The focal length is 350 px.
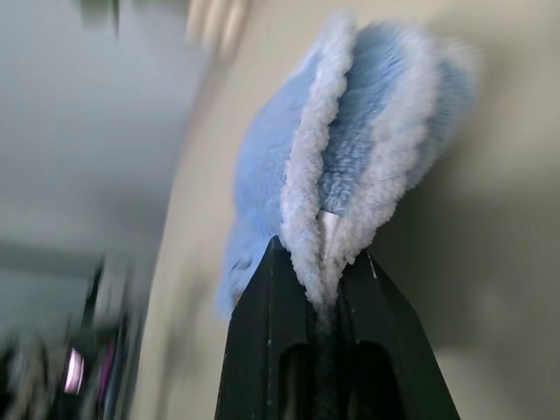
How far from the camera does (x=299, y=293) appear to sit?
6.5cm

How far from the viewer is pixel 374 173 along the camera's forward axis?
7.0 centimetres

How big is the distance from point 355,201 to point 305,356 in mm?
31

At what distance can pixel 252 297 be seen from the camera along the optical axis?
0.216ft

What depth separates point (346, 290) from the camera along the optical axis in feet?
0.21

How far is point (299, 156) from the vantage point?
7.2 cm

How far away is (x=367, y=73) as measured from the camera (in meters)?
0.08

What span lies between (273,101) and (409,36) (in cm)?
6.0

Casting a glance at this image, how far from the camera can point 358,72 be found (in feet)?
0.27

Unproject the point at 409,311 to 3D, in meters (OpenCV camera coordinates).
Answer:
(0.024, 0.019, 0.064)

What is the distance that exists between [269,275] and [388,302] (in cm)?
2.3

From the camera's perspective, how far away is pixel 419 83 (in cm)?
7.1

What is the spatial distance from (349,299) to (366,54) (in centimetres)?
5.7

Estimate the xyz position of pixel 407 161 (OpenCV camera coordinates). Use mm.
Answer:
(26, -9, 69)

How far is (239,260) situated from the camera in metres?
0.12

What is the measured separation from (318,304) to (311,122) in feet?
0.12

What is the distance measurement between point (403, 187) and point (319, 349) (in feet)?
0.12

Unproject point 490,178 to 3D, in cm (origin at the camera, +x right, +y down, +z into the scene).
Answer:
(5.9, -0.9, 9.6)
